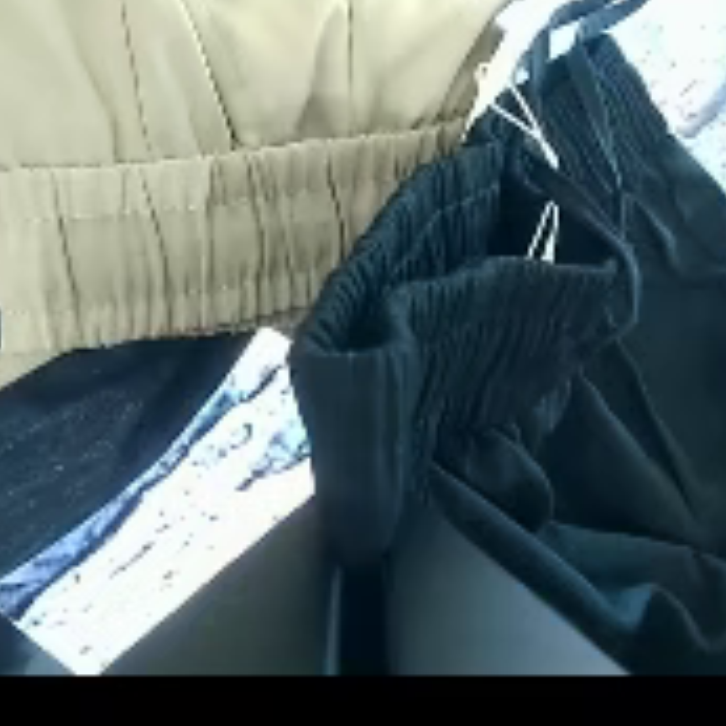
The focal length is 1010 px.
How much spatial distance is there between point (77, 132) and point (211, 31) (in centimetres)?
4.8

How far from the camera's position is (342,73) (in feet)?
0.993

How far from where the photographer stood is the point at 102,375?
32.2 cm

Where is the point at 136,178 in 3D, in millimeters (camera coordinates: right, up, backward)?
(-65, 53, -286)

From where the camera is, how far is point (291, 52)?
0.294 metres

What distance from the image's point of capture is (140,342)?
0.324 metres

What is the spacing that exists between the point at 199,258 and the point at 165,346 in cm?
4.2

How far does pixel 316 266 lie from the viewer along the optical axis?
31.8 cm

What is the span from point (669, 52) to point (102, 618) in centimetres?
34.1

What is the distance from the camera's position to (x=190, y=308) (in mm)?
306

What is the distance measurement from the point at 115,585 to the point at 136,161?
0.140m

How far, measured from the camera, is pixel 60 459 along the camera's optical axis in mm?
323

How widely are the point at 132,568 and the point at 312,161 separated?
14.7 cm

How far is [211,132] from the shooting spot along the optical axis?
0.955ft

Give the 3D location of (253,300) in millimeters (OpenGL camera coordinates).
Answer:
(-34, 20, -314)

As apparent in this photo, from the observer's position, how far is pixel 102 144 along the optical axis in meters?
0.282

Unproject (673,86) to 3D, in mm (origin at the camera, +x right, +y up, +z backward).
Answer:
(140, 125, -454)
